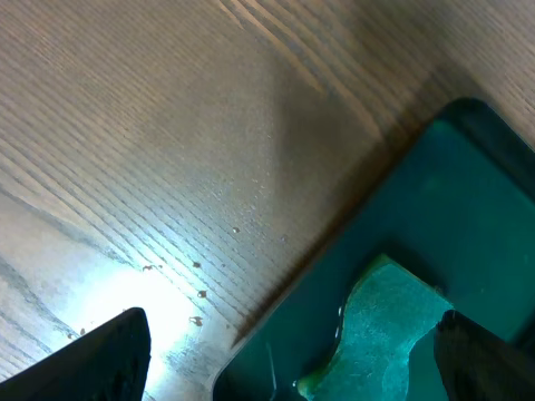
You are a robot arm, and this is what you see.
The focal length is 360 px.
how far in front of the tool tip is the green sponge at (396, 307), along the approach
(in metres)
0.124 metres.
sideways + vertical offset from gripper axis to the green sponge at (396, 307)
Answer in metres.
Right 0.072 metres, down 0.106 metres.
